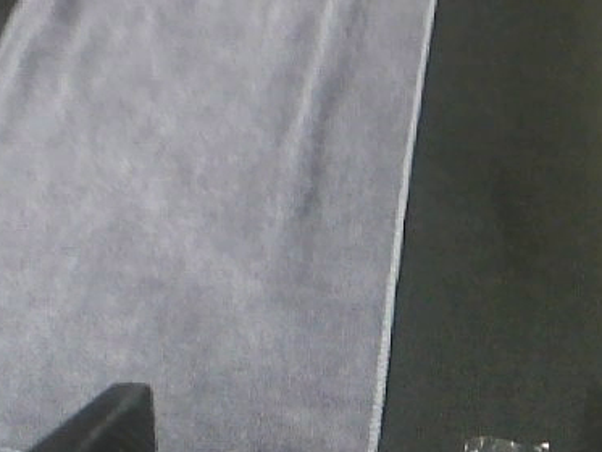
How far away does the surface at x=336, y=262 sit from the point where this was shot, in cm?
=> 47.1 cm
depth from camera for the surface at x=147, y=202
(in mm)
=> 509 mm
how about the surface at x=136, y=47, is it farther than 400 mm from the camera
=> yep
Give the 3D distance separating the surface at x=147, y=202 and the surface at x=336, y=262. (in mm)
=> 127 mm
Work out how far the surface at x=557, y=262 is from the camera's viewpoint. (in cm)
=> 44.4 cm
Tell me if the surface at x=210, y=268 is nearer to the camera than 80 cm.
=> yep
